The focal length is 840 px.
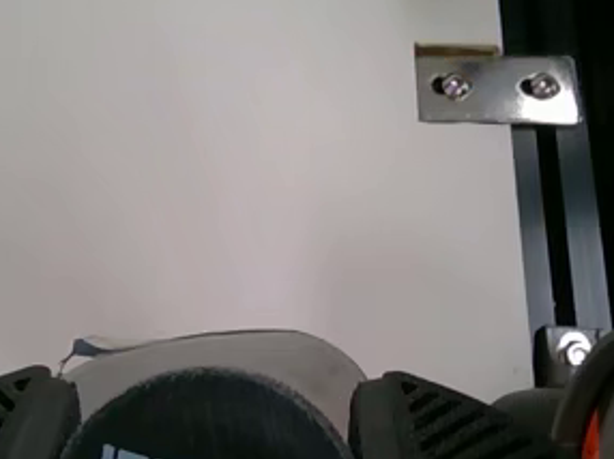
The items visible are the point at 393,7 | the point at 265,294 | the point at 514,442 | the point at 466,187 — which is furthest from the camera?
the point at 393,7

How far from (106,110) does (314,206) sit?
0.095 m

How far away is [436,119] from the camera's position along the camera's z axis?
360 mm

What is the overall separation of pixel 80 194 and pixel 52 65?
61mm

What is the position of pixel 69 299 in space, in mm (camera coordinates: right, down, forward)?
(-91, 27, 318)

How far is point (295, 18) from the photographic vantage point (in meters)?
0.373

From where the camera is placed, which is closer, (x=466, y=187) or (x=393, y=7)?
(x=466, y=187)

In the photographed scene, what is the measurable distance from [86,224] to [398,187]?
12.6cm

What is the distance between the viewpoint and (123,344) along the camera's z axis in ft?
1.027

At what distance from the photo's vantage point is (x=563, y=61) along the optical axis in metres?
0.378

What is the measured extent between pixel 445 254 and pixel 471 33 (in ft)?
0.342

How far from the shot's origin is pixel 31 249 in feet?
1.064

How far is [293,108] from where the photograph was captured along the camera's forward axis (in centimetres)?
35.7

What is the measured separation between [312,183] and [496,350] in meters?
0.099

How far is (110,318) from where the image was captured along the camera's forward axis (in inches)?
12.46

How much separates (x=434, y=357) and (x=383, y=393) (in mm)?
208

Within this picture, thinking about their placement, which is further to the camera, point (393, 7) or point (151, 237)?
point (393, 7)

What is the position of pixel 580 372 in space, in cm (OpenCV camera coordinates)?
(7.8, 4.1, 23.8)

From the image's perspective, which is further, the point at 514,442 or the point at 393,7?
the point at 393,7

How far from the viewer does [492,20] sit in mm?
381

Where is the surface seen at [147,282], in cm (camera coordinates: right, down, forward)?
(-6.2, 2.1, 32.3)

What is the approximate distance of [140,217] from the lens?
333mm

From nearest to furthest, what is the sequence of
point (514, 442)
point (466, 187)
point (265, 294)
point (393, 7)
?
point (514, 442)
point (265, 294)
point (466, 187)
point (393, 7)
